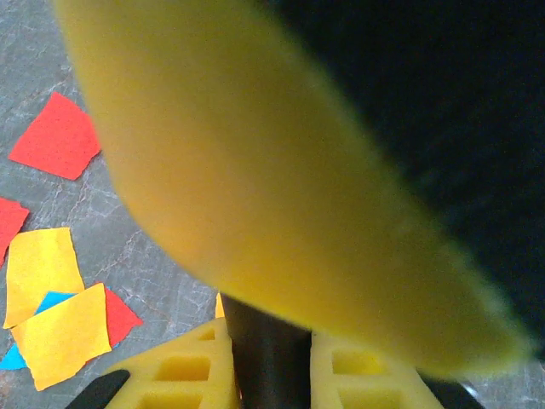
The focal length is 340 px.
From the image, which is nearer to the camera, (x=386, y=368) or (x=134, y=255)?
(x=386, y=368)

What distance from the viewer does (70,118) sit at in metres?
0.270

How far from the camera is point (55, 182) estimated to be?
251 millimetres

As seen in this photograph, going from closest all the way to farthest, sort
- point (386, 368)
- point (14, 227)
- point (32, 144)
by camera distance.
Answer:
point (386, 368) → point (14, 227) → point (32, 144)

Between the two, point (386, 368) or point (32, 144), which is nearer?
point (386, 368)

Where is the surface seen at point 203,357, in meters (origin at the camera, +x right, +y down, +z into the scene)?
(-0.013, 0.030, 0.067)

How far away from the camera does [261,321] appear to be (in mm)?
65

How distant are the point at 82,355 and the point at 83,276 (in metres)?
0.051

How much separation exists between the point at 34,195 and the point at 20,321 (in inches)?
3.51

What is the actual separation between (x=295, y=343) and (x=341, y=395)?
0.57 inches

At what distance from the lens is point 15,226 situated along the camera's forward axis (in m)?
0.234

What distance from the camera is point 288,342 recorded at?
2.66 inches

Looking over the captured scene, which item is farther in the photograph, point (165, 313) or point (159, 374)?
point (165, 313)

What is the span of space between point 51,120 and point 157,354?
270 mm

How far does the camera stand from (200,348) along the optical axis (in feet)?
0.229

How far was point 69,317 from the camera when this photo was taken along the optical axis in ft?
0.713

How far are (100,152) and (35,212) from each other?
0.064 m

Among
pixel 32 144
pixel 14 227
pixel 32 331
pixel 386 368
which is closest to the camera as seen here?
pixel 386 368

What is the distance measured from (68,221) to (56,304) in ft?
0.192

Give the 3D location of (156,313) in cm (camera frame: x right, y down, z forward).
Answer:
(-7.5, 7.3, 22.4)

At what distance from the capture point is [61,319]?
0.216 metres

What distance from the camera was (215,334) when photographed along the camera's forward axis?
7.5cm

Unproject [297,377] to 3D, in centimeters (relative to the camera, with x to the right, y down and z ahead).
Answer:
(0.6, 3.7, 7.1)
